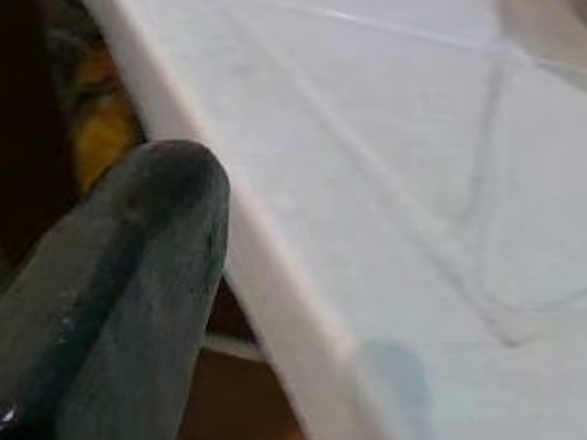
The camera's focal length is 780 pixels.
Could you estimate how far the point at (555,340) is from the camera? Answer in inches. Don't use digits. Answer: Six inches.
Could you estimate how far the point at (330,52) is from the camera? Answer in inches. Don't use digits. Answer: Ten inches.
Could you estimate how far the point at (532,229) is from the camera? Answer in inches. Don't use digits. Answer: Seven inches.
Could you estimate how far the point at (424,75) is from the camera? Answer in inches. Don't use digits. Answer: Nine inches.
Could you estimate how far the point at (401,332) is from the camera? Answer in inches. Don't use digits. Answer: Six inches.
Could you estimate how far the point at (481,210) is from the camera? Answer in inches. Don't use digits. Answer: Seven inches.
The point at (448,174) is how far from the camera? Answer in inches. Don't use digits. Answer: Eight inches.
